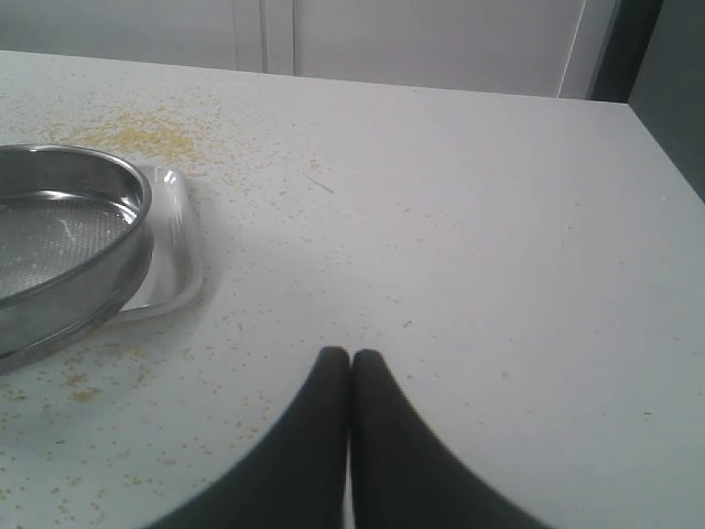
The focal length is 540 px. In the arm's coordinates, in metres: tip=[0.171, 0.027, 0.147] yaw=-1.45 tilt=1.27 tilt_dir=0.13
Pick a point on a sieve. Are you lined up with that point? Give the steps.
Sieve: pixel (77, 165)
Where the gripper would land if lowered straight down: below the image
Gap right in the image ≈ -0.200 m
Gap up in the image ≈ 0.276 m
Image right, in the arm's axes = (cos(yaw), sin(yaw)) = (cos(-1.45), sin(-1.45)) = (0.121, -0.993)
Image up, in the arm's axes = (-sin(yaw), cos(yaw)) = (0.993, 0.121)
Move = gap right × image right + gap up × image up = -0.200 × (0.121, -0.993) + 0.276 × (0.993, 0.121) = (0.250, 0.232) m
New position = tip + move = (0.171, 0.027) + (0.250, 0.232) = (0.421, 0.259) m
Length of the move = √(0.250² + 0.232²) = 0.341 m
Lined up (within 0.02 m)? 0.341 ≥ 0.02, so no
